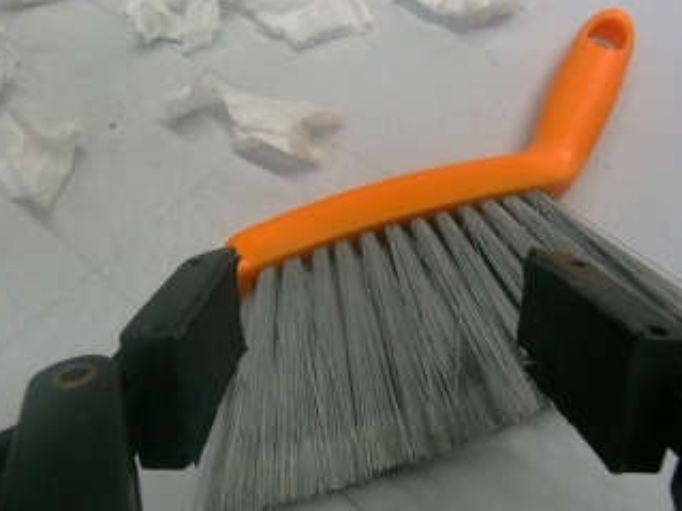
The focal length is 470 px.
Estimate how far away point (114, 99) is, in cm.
19.2
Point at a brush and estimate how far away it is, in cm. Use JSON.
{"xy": [381, 377], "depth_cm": 12.0}
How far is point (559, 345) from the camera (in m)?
0.084
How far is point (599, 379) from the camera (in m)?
0.073
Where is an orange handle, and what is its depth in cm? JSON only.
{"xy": [411, 195], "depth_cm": 14.3}
